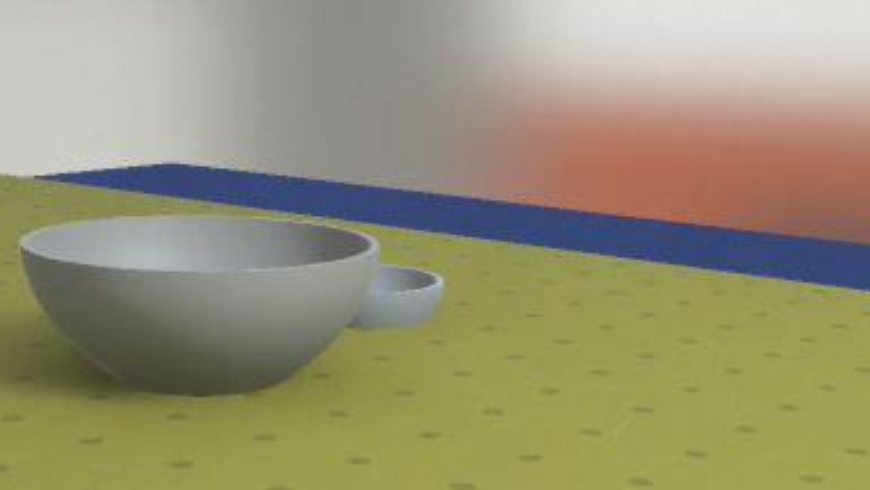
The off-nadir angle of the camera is 81 deg.
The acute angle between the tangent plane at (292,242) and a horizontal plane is 79 deg.
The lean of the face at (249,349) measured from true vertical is 37 deg.
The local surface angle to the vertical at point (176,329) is 28 deg.
